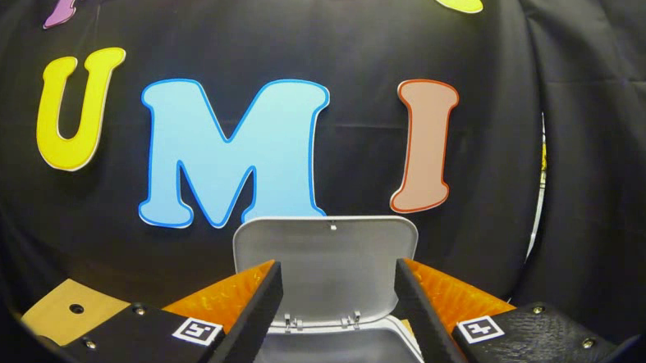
How far is the surface at 345,147 to the surface at 538,153?

518 mm

Which is nearer to us in this shot, the surface at 176,86 or the surface at 447,188?

The surface at 176,86

Is the surface at 148,97 set back farther from the camera than the surface at 538,153?

No

From the surface at 176,86, how far is the surface at 497,297?

1001 mm

So which is further, the surface at 497,297 or the surface at 161,267?

The surface at 497,297

In the actual world, the surface at 148,97 is how far from the surface at 161,267?

374 mm

